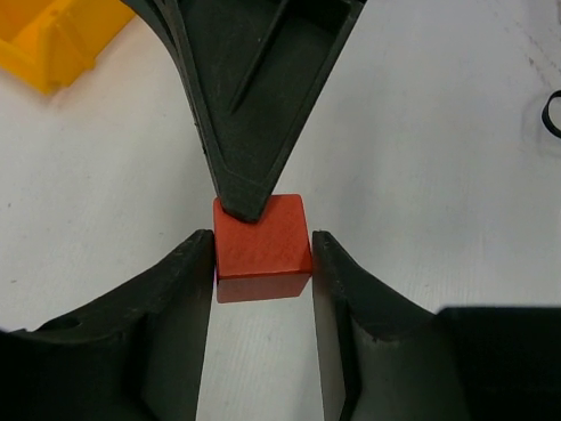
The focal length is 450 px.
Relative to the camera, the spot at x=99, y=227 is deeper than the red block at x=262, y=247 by 25.1 cm.
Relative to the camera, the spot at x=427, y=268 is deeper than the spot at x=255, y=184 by 22.0 cm.
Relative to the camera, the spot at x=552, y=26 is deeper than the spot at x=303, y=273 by 30.4 cm.
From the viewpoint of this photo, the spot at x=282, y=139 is 14.4 cm away.
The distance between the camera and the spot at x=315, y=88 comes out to 14.6 cm.
